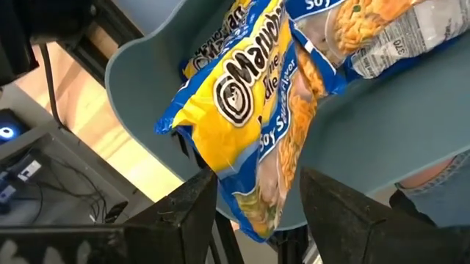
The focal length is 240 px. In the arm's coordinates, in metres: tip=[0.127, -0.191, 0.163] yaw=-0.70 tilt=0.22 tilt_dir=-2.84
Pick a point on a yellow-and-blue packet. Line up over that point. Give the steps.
Yellow-and-blue packet: at (250, 116)
Where the gripper would land: (259, 170)
Offset right in the image ≈ -0.006 m
Offset up in the image ≈ 0.024 m
Image right, in the arm's axes = (cos(yaw), sin(yaw)) = (cos(-0.70), sin(-0.70)) = (0.765, -0.644)
Image up, in the arm's axes = (-sin(yaw), cos(yaw)) = (0.644, 0.765)
Move = offset right × image right + offset up × image up = -0.006 × (0.765, -0.644) + 0.024 × (0.644, 0.765) = (0.011, 0.022) m
Target = tip + move = (0.127, -0.191) + (0.011, 0.022) = (0.138, -0.169) m
Length of the move = √(0.011² + 0.022²) = 0.025 m
Lined up before the move (within 0.02 m)? 0.025 ≥ 0.02, so no
